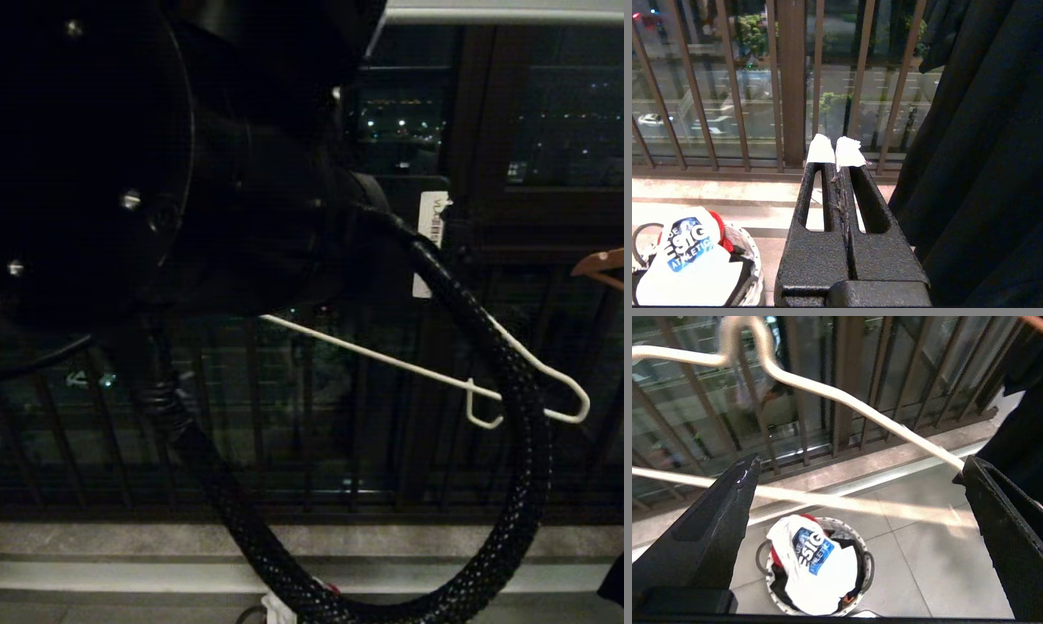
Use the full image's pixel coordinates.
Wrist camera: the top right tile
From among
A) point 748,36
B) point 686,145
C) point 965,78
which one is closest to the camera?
point 965,78

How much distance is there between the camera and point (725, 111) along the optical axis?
96.1 centimetres

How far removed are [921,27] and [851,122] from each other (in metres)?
0.348

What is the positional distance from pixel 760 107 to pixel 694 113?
0.772ft

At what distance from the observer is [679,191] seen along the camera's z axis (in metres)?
1.068

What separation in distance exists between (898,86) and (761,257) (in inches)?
35.01

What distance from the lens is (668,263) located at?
700mm

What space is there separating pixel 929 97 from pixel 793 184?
0.599 metres

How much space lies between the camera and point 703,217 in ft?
2.737

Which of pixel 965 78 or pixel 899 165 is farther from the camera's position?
pixel 899 165

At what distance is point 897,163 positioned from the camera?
3.835ft

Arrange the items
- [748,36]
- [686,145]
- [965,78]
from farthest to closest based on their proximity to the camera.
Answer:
[686,145] → [748,36] → [965,78]

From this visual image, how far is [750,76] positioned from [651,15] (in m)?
0.306

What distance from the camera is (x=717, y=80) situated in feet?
2.880

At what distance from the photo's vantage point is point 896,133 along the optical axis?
105.7cm

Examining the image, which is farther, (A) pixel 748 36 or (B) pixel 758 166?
(B) pixel 758 166

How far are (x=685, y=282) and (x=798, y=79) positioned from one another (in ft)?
2.155

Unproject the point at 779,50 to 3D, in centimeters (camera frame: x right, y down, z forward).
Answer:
(-17.2, -30.2, 81.5)

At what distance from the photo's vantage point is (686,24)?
748 mm

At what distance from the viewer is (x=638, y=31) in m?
0.743

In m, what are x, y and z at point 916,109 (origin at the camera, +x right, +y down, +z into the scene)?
(0.265, -0.151, 0.997)

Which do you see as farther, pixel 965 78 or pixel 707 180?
pixel 707 180

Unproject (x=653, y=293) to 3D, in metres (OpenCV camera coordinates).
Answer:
(-0.461, 0.349, 0.657)
